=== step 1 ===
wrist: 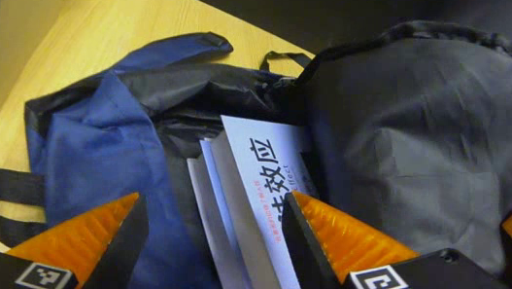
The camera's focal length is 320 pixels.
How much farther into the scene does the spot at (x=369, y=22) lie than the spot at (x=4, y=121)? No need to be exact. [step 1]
Around 325 mm.

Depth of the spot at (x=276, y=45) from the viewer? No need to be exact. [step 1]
Around 530 mm.

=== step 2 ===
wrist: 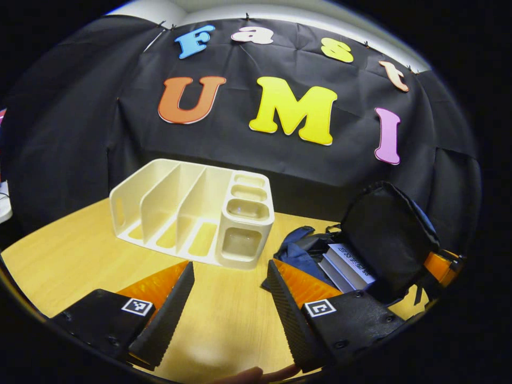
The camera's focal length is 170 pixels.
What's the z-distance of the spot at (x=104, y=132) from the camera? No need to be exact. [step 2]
Around 538 mm.

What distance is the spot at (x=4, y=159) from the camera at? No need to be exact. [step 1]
Around 175 mm.

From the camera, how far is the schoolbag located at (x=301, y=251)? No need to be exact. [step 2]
Around 383 mm.

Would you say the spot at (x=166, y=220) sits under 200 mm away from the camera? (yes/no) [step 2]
No.

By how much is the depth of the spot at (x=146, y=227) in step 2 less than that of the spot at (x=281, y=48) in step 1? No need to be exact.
230 mm.

